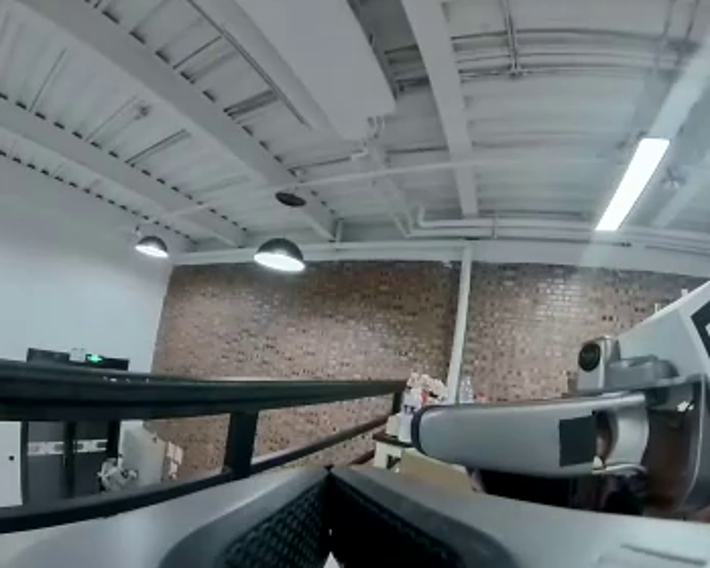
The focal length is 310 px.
From the lens, the surface at x=411, y=408 is about 1.27 m away.
From the lens, the surface at x=51, y=253 is about 3.60 m away.
From the lens, the surface at x=550, y=222 is about 2.83 m away.
From the lens, the surface at x=381, y=298 is about 3.97 m away.
From the lens, the surface at x=538, y=169 is about 2.73 m away.
